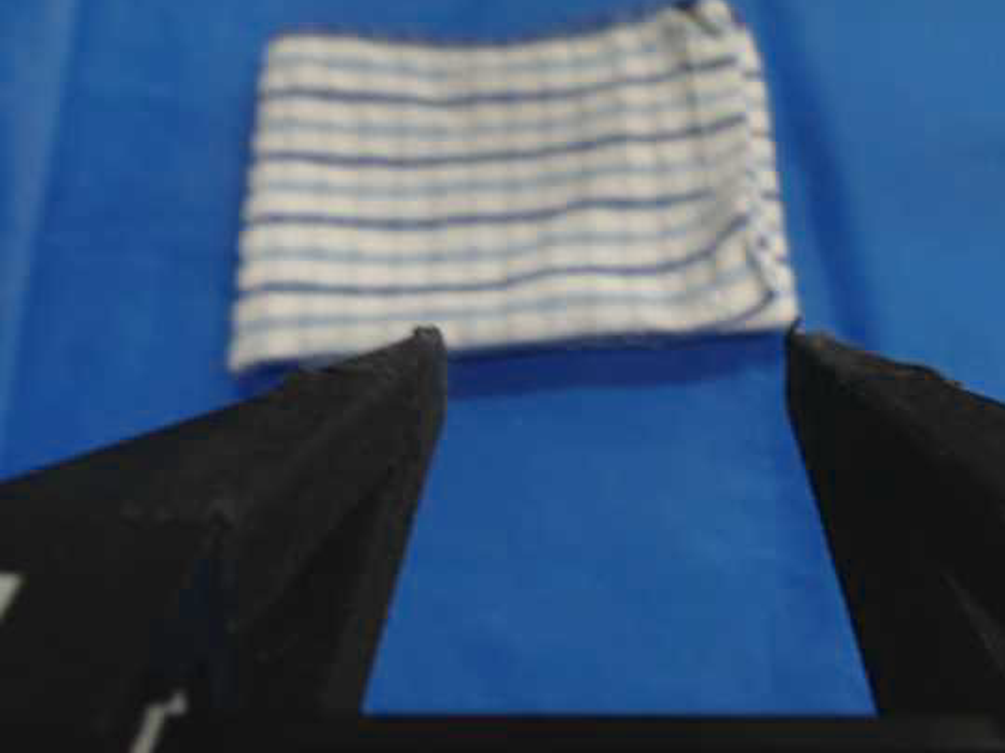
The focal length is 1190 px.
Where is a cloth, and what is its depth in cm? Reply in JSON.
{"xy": [573, 185], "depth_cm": 40.9}
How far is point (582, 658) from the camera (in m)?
0.34
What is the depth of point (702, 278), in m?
0.38
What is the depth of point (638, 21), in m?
0.45
